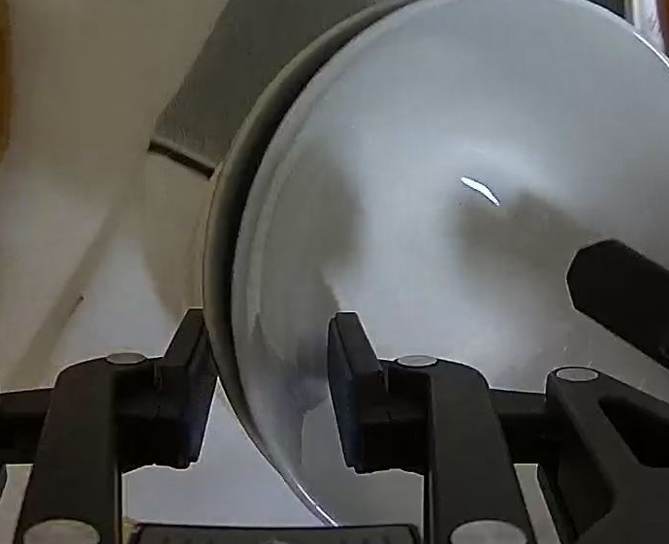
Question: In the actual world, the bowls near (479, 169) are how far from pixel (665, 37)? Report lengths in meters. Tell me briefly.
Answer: Estimated: 0.187 meters.

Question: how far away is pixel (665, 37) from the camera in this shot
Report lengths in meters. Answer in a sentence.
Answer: It's 0.288 meters away.

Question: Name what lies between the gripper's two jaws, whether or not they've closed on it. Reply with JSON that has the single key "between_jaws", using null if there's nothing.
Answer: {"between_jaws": "bowl rim"}

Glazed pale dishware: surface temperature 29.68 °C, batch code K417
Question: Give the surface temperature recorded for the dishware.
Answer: 29.68 °C

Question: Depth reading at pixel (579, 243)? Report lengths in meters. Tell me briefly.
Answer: Close to 0.170 meters.

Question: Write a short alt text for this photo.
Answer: Black gripper straddling a pale dish's edge

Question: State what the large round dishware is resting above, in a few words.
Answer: a white surface

